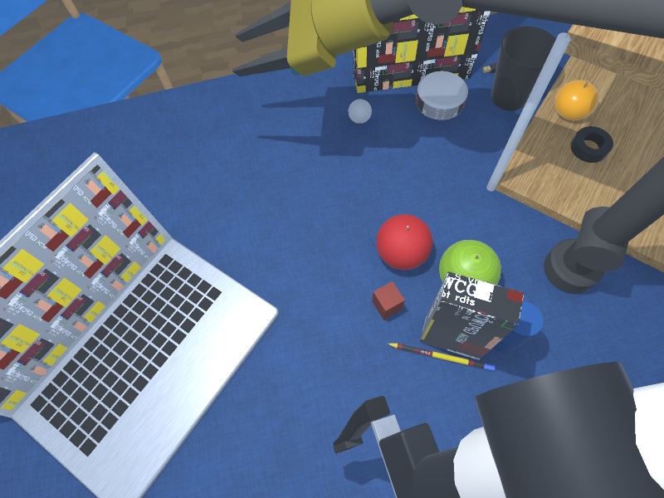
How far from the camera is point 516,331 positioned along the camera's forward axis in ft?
1.84

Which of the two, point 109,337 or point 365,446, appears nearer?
point 365,446

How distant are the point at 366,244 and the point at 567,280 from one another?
284 millimetres

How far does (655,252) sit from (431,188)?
1.084 feet

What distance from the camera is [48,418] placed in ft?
2.01

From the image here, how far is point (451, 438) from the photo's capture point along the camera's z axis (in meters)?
0.59

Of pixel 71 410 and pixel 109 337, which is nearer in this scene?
pixel 71 410

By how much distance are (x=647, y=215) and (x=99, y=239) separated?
2.117ft

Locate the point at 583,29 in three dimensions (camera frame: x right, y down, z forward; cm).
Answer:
(26.4, -23.1, 49.3)

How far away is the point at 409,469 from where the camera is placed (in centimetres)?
37.3

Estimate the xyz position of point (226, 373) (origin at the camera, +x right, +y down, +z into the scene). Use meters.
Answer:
(-0.142, 0.167, 0.628)

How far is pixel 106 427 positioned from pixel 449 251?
19.91 inches

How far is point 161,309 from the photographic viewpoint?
2.201 feet

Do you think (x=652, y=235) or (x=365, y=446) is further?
(x=652, y=235)

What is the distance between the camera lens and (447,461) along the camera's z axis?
0.32 meters

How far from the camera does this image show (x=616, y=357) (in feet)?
2.06

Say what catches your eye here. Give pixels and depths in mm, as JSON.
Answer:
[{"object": "laptop", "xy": [114, 333], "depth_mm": 658}, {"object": "pen", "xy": [443, 356], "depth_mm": 631}, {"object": "ball", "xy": [359, 111], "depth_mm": 782}]

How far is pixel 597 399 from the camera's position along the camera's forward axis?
227 millimetres
